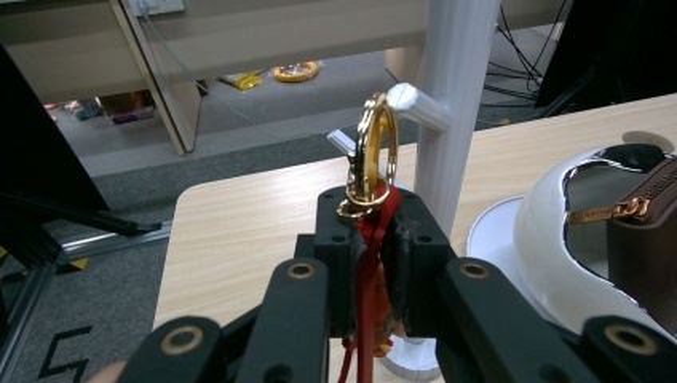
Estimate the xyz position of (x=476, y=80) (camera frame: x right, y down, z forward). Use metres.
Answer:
(0.044, -0.036, 0.111)

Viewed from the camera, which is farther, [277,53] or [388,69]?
[388,69]

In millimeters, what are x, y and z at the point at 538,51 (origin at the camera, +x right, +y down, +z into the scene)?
(1041, -727, 1784)

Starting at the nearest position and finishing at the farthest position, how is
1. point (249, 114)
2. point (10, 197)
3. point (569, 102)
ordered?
point (10, 197), point (569, 102), point (249, 114)

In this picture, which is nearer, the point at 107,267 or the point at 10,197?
the point at 10,197

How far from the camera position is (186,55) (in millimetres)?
1338

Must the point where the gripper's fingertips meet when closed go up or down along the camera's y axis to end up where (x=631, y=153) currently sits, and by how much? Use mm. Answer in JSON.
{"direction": "up", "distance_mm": 30}

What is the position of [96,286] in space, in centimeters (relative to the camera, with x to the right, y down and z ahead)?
(-76.1, 29.8, 108.3)

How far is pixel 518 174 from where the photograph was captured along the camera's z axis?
382mm

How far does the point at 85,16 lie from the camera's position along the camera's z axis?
1.165 meters

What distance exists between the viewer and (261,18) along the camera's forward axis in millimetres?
1313

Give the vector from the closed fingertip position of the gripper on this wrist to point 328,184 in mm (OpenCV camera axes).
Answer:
(-21, -16, 278)

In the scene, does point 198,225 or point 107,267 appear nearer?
point 198,225

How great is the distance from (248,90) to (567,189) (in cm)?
205.2

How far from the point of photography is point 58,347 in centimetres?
94.7

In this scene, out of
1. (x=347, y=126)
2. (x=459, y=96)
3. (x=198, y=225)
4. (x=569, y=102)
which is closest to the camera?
(x=459, y=96)

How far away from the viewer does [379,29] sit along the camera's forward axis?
56.11 inches

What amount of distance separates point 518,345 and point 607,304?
0.582ft

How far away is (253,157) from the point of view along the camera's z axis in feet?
5.093

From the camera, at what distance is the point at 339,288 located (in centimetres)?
7.8

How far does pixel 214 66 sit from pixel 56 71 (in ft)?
1.807

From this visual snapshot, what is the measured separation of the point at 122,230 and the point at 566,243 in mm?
1312

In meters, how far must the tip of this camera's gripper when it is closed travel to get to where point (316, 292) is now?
0.054

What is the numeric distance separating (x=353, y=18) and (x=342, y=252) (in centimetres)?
148.5

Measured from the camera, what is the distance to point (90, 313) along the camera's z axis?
101.3cm

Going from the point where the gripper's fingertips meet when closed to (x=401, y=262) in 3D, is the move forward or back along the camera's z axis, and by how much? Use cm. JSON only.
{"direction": "back", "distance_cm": 3.5}

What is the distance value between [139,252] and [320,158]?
77.5cm
